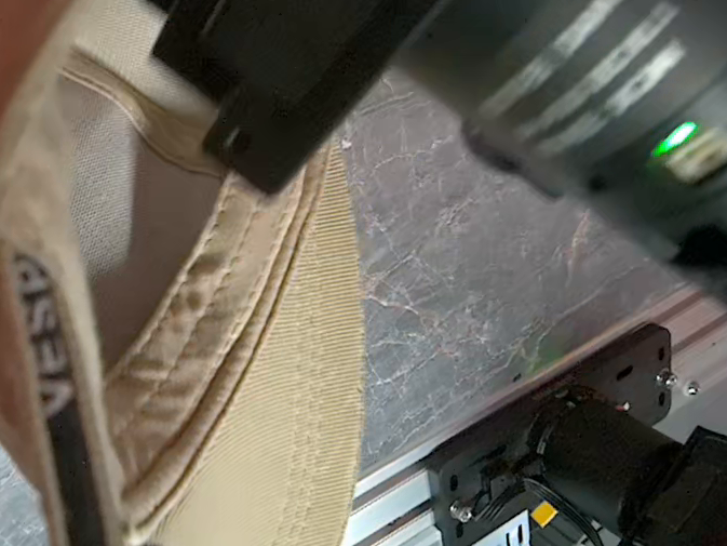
Let me know how far beyond the spot at pixel (702, 127) the spot at pixel (683, 394) sits along the viewing direction. (in cm) Return JSON.
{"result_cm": 53.2}
Say how far the spot at pixel (650, 105) is from the spot at pixel (583, 282). (in cm) Return JSON.
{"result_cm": 44.5}
Say the depth of the spot at pixel (650, 105). (in cm) Return JSON.
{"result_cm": 10.8}
Distance of the spot at pixel (455, 431) from the lens in cm? Return JSON.
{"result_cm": 51.1}
If I'm looking through this camera, how far away is the spot at pixel (583, 282) in cm? Return JSON.
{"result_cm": 54.2}
Estimate the real-world distance between the spot at pixel (683, 394) and the spot at pixel (678, 189). (in cm) Return JSON.
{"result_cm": 56.0}
